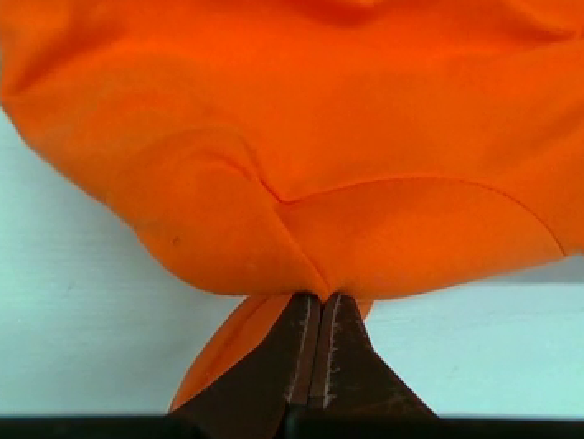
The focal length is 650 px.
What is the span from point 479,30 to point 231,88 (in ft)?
0.373

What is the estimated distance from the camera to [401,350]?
0.313m

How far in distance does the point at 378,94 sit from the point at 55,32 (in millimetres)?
124

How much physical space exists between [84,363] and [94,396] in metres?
0.016

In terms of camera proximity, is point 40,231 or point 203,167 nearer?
point 203,167

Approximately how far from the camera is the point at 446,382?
0.320 metres

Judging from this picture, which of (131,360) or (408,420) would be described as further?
(131,360)

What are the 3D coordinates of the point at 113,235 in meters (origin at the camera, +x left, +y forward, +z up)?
(0.076, 0.284, -0.007)

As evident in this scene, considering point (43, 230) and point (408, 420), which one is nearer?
point (408, 420)

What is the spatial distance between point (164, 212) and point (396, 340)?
14.2 centimetres

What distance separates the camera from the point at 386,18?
0.889 ft

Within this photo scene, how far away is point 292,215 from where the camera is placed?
25.4cm

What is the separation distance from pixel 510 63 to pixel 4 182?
0.219 meters

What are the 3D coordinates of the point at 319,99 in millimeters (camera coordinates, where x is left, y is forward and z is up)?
(-11, 266, 49)

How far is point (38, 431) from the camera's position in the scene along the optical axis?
0.115 feet

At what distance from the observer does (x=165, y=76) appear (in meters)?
0.247

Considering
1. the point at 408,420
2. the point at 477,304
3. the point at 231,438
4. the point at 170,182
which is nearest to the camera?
the point at 408,420

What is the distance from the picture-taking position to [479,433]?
3.3cm

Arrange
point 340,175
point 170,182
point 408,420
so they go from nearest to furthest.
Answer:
point 408,420 < point 170,182 < point 340,175

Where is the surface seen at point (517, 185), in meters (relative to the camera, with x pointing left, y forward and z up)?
(-0.098, 0.275, 0.015)

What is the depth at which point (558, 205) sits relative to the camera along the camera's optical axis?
0.913 ft

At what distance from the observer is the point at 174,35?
9.98 inches

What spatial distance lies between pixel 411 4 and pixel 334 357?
0.207 m
